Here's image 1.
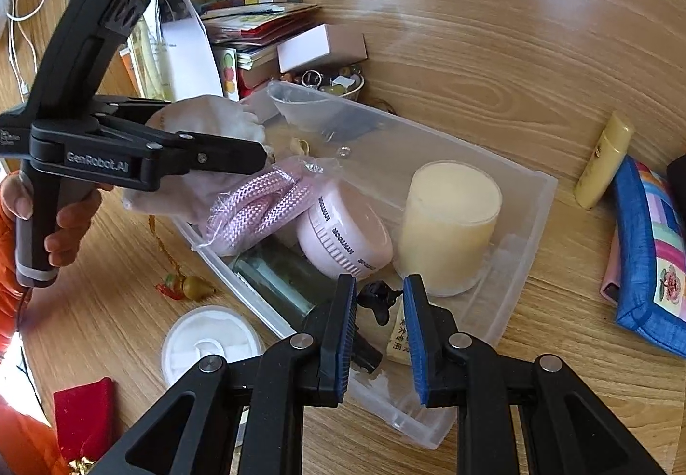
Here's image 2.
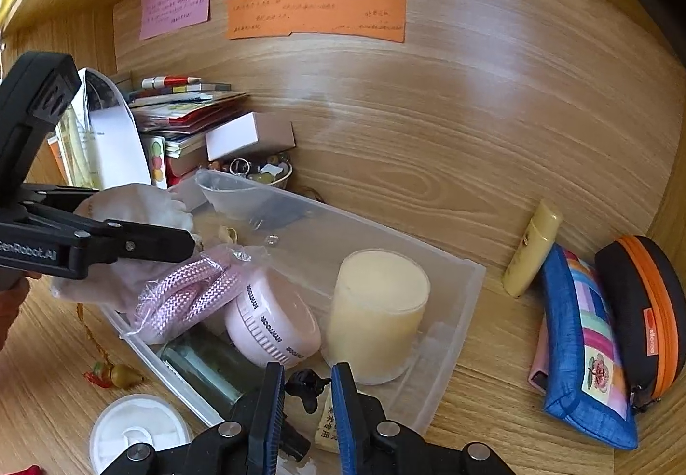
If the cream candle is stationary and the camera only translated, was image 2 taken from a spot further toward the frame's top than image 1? Yes
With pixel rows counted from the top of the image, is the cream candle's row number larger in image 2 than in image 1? Yes
